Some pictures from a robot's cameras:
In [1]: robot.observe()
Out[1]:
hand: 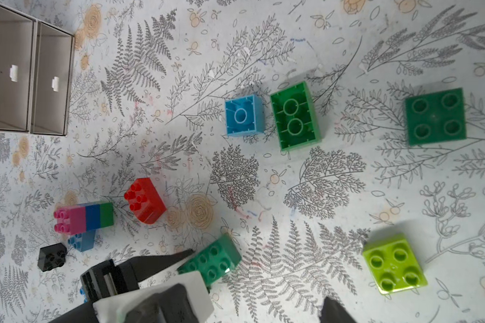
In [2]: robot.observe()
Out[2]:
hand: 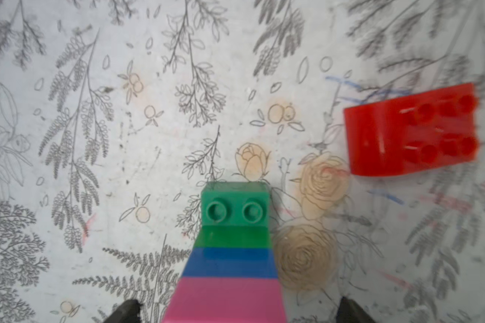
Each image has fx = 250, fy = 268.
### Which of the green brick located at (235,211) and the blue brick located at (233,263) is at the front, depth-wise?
The blue brick.

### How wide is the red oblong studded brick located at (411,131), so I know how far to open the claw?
3.1 centimetres.

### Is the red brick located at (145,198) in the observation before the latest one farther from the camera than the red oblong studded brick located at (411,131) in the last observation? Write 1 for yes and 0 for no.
1

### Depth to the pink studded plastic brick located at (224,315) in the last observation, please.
6.3 centimetres.

